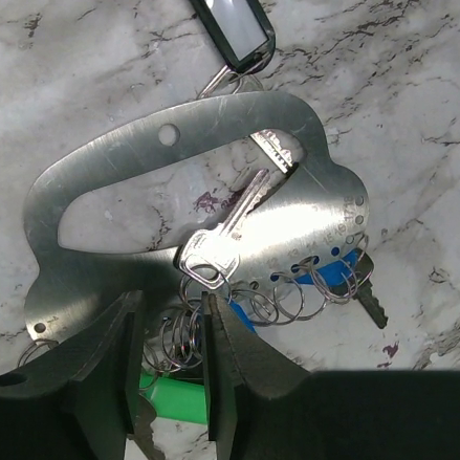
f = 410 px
Query: Looking from the gripper camera, is the dark tag at (230, 23) or the flat metal plate at (114, 171) the one farther from the fingertips?
Result: dark tag
Query: Tell me: does a rightward step of the gripper take it toward the keys at (221, 233)? Reply YES or NO.
Result: YES
Query: Which direction on screen, down or up, brings the dark tag at (230, 23) to the keys at (221, 233)?
Result: down
